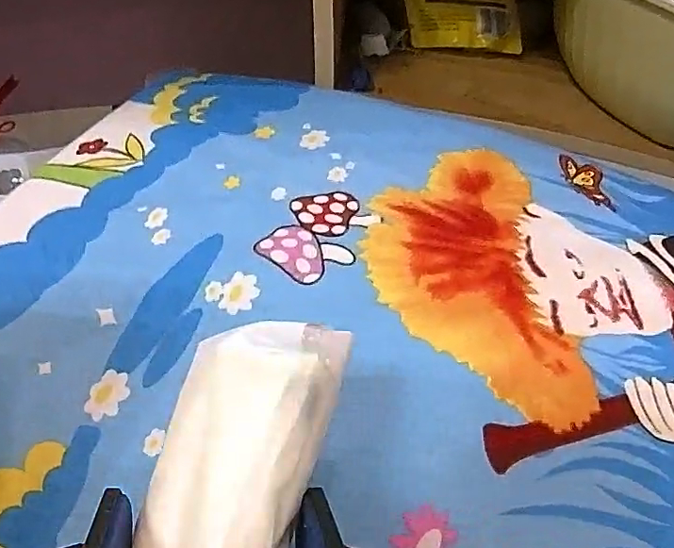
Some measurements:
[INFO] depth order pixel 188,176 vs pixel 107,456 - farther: Pixel 188,176.
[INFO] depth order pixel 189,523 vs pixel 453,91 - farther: Pixel 453,91.
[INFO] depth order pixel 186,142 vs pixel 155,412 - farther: Pixel 186,142.
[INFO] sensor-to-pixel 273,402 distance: 11.0 cm.
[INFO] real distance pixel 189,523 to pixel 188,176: 21.4 cm.
